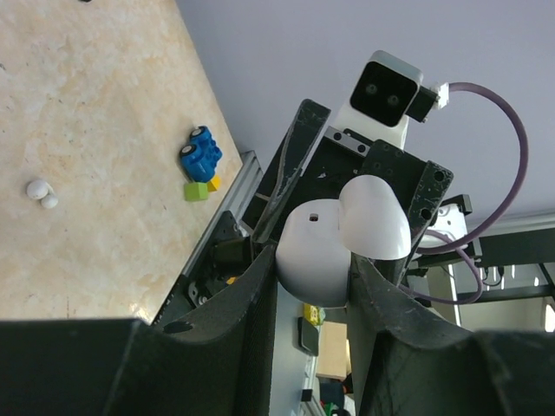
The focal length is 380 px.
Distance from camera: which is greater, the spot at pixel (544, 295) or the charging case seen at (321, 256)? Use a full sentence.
Of the spot at pixel (544, 295) and the charging case seen at (321, 256), the one farther from the camera is the spot at pixel (544, 295).

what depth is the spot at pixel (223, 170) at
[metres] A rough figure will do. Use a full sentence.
The spot at pixel (223, 170) lies at roughly 0.71 metres from the camera.

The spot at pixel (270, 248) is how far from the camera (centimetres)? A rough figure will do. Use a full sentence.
The spot at pixel (270, 248) has a depth from the camera of 15 centimetres.

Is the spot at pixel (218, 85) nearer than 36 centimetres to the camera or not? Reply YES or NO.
NO

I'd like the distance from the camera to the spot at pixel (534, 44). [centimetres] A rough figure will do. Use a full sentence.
The depth of the spot at pixel (534, 44) is 60 centimetres.

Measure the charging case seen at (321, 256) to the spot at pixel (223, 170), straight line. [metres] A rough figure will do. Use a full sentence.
A straight line from the charging case seen at (321, 256) to the spot at pixel (223, 170) would be 0.61 metres long.

